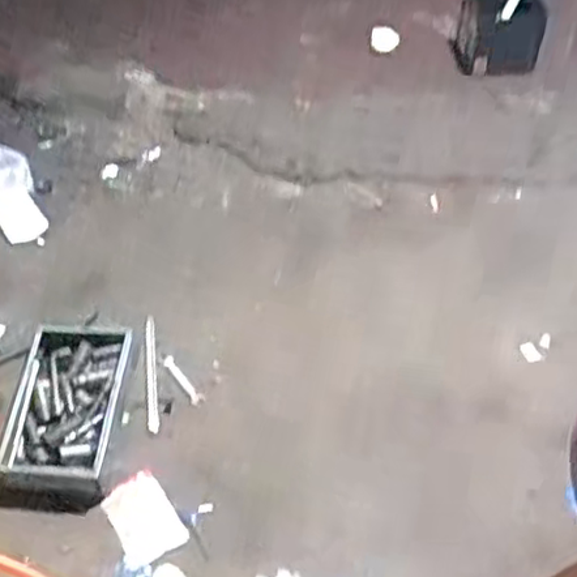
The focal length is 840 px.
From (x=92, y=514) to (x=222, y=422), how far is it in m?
0.327

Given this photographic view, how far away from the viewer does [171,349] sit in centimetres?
165.9

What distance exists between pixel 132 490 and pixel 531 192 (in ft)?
3.089

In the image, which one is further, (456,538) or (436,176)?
(436,176)

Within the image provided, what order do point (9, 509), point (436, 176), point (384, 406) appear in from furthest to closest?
point (436, 176) → point (384, 406) → point (9, 509)

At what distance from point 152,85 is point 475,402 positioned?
1078mm

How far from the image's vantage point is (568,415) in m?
1.622

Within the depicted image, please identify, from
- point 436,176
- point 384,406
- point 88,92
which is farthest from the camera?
point 88,92

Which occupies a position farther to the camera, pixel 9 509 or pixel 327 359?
pixel 327 359

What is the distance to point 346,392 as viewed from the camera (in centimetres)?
168.4

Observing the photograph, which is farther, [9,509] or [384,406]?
[384,406]

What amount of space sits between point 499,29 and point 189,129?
0.709 metres

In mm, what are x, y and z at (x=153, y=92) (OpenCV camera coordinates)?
(-329, -471, 2067)

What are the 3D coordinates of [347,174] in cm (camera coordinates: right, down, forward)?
(12.9, -25.3, 196.9)

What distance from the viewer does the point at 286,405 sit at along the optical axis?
65.82 inches

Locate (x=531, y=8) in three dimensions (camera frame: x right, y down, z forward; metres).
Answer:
(0.495, -0.572, 1.894)

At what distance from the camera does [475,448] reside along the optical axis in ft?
5.125

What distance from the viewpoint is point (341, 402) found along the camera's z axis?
1678mm

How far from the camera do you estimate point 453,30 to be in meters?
2.057

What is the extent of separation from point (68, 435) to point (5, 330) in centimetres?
34.1

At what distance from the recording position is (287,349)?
170.8 cm

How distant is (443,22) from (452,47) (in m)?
0.086

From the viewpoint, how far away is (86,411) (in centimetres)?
156.3
